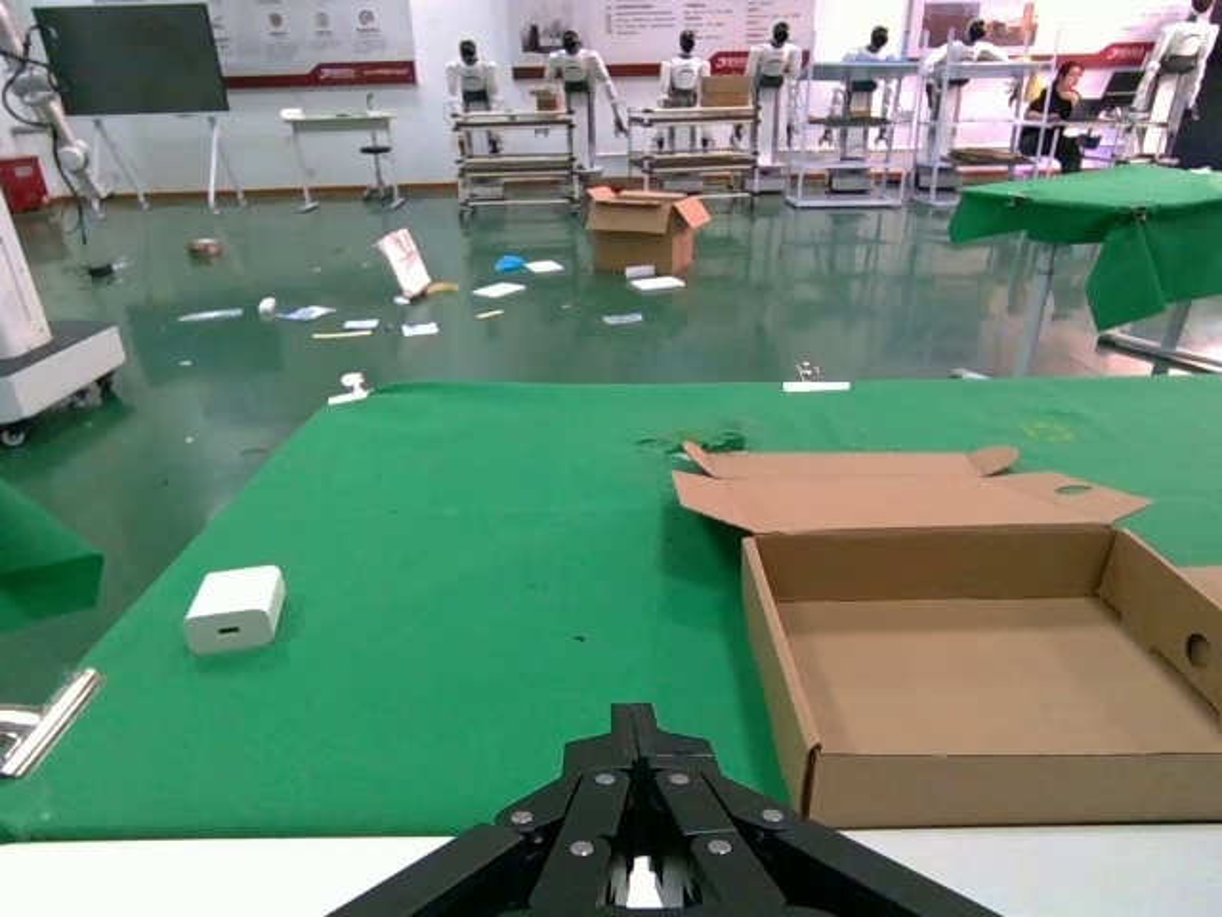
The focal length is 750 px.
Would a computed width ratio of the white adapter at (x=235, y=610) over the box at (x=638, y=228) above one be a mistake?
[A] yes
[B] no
A
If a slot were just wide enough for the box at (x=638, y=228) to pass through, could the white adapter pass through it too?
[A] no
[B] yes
B
